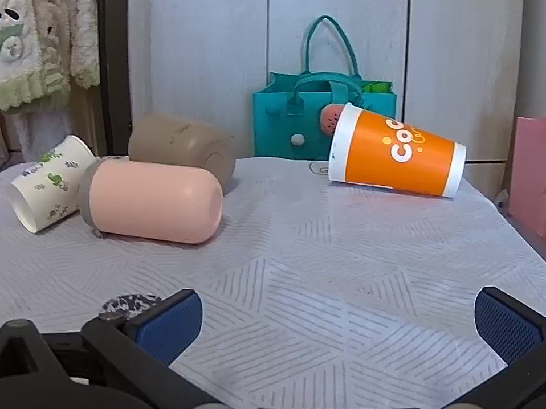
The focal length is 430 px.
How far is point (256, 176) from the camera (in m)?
0.468
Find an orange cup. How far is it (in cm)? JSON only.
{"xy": [373, 150], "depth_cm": 42.4}
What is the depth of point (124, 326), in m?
0.088
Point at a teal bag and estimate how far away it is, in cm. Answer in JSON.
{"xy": [288, 106], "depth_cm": 83.2}
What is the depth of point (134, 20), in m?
0.883
